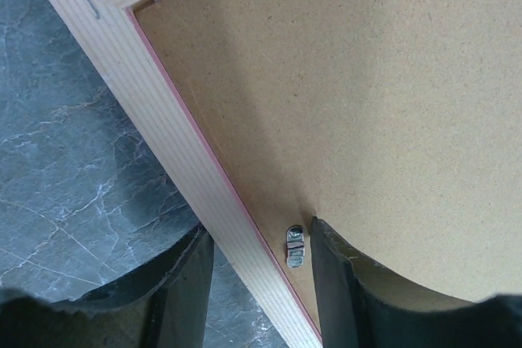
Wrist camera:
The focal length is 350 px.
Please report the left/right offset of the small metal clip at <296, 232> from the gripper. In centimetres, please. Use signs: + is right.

1.5

